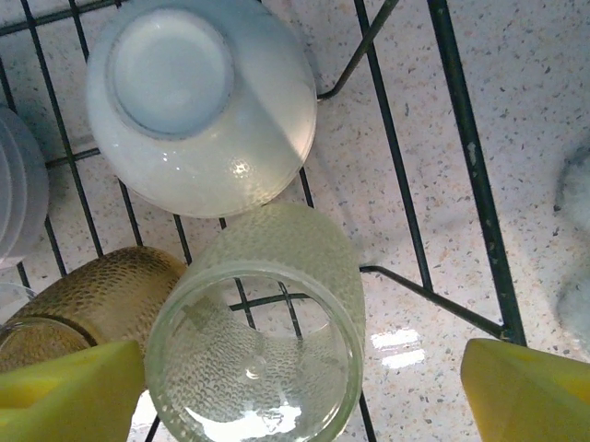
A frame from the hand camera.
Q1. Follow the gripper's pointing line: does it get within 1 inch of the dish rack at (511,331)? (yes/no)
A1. no

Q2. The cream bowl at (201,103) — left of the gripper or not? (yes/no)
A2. yes

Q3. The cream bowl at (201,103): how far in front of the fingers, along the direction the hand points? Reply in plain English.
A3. The gripper's remaining advance to be level with the cream bowl at (201,103) is 7.4 centimetres.

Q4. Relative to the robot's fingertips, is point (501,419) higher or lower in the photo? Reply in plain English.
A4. Point (501,419) is lower in the photo.

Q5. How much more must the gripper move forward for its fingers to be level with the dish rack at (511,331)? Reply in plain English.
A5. Along where the gripper points, the separation between its tips and the dish rack at (511,331) is 1.4 centimetres.

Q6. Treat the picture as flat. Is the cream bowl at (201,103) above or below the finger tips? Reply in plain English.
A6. The cream bowl at (201,103) appears above the finger tips in the picture.

